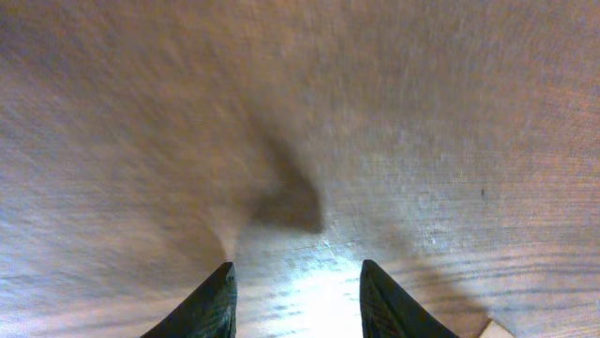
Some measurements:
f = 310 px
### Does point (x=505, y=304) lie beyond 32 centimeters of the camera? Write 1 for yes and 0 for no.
0

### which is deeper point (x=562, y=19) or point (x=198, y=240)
Point (x=562, y=19)

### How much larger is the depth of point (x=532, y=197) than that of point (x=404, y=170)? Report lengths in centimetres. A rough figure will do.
3 centimeters

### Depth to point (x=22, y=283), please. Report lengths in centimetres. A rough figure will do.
8 centimeters

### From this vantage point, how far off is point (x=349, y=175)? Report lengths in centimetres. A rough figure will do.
11 centimeters

